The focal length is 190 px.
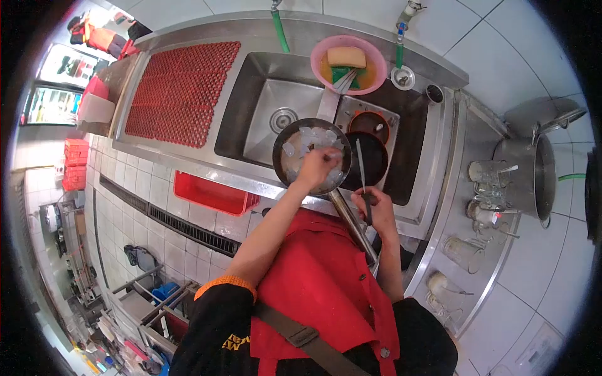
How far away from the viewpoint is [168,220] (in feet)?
5.139

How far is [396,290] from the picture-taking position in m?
0.381

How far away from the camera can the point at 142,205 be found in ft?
5.092

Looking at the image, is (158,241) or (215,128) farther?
(158,241)

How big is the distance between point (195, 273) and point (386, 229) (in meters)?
1.895

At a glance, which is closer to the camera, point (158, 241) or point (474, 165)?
point (474, 165)

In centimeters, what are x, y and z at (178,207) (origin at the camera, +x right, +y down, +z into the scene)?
(-118.4, 11.2, 151.7)

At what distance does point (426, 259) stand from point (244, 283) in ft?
1.883

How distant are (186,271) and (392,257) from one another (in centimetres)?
195.7

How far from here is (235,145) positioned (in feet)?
2.414

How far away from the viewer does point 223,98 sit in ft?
1.792

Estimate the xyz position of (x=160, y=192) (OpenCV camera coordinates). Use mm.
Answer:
(-1413, -30, 1484)

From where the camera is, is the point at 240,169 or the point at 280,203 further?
the point at 240,169

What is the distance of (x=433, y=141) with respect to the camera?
0.524 m

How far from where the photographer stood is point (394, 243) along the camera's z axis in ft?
1.257

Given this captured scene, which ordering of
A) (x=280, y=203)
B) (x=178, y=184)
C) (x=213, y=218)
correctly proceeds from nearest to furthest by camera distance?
(x=280, y=203)
(x=178, y=184)
(x=213, y=218)

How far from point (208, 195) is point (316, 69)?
1.027 meters

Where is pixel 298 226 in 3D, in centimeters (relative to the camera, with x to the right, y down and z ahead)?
(-1.6, 7.5, 46.5)

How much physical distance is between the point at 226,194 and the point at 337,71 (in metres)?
0.947

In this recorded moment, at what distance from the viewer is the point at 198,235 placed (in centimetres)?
156.2

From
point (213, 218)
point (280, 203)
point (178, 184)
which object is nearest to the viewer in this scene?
point (280, 203)

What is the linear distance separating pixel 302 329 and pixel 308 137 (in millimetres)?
481

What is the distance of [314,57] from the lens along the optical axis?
448mm
